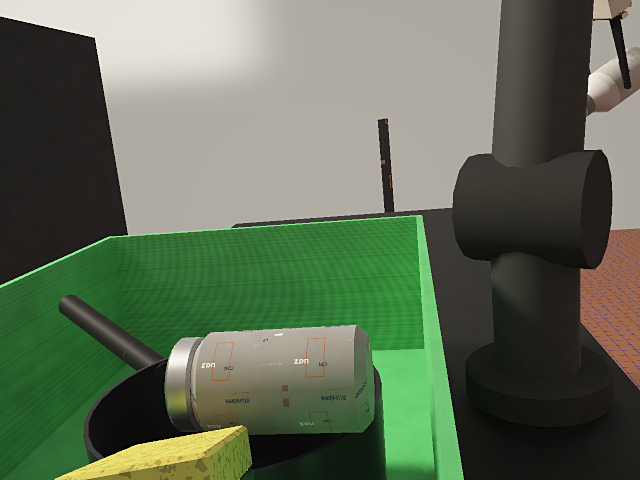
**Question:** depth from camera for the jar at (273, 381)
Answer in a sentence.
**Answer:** From the lens, the jar at (273, 381) is about 0.322 meters away.

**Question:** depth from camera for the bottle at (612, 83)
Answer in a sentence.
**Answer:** From the lens, the bottle at (612, 83) is about 0.730 meters away.

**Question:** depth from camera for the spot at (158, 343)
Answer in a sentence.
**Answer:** From the lens, the spot at (158, 343) is about 0.783 meters away.

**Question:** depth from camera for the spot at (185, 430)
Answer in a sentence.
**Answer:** From the lens, the spot at (185, 430) is about 0.346 meters away.

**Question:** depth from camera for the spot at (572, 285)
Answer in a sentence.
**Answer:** From the lens, the spot at (572, 285) is about 0.548 meters away.

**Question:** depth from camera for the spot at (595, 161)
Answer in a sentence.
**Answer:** From the lens, the spot at (595, 161) is about 0.515 meters away.

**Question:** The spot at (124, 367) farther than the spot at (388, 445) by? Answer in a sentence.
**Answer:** The distance from the camera to the spot at (124, 367) exceeds that to the spot at (388, 445) by 0.235 meters.

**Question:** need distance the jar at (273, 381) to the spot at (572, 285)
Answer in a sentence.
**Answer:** The distance of the jar at (273, 381) from the spot at (572, 285) is about 0.345 meters.

